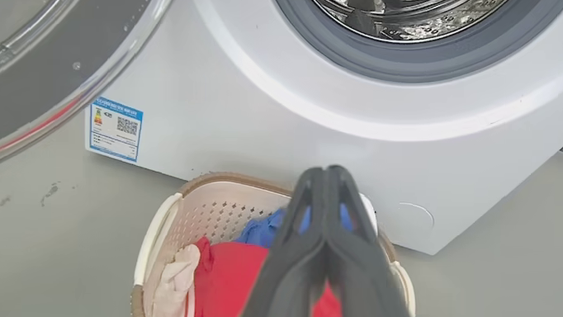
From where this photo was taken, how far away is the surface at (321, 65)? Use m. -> 0.497
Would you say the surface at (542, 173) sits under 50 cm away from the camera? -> No
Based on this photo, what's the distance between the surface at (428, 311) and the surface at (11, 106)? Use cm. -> 64.2
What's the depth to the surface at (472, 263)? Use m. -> 0.778
